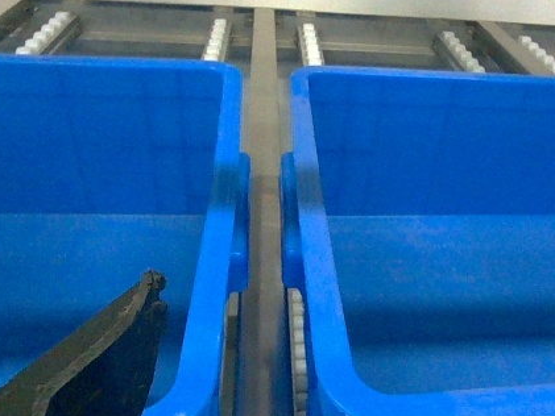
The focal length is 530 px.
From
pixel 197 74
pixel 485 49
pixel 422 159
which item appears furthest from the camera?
pixel 485 49

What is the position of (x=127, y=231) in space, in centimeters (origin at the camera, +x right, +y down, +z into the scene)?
(-13.6, 2.1, 50.7)

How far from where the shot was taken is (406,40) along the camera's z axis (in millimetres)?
1076

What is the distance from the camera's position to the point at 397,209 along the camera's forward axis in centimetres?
53.5

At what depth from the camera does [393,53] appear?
1.055 metres

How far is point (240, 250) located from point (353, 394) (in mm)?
118

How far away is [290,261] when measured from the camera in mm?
302

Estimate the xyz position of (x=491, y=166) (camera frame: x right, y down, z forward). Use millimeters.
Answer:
(211, -41, 505)

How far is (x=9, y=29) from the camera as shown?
3.143ft

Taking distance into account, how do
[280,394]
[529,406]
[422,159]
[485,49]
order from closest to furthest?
1. [529,406]
2. [280,394]
3. [422,159]
4. [485,49]

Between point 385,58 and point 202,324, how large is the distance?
91.0 centimetres

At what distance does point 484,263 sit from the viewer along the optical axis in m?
0.495

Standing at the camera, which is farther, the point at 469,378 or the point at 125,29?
the point at 125,29

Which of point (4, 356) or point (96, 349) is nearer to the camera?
point (96, 349)

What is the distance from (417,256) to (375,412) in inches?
12.68

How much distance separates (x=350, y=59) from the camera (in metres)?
1.033

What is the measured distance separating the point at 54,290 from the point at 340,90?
29.0cm

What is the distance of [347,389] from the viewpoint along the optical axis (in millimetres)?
202

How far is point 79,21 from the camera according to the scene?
104.3 centimetres

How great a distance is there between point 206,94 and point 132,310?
1.217 ft

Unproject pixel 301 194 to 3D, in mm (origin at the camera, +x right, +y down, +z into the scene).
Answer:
(14, -8, 311)

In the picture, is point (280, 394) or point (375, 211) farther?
point (375, 211)

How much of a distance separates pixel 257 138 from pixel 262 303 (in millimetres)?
254
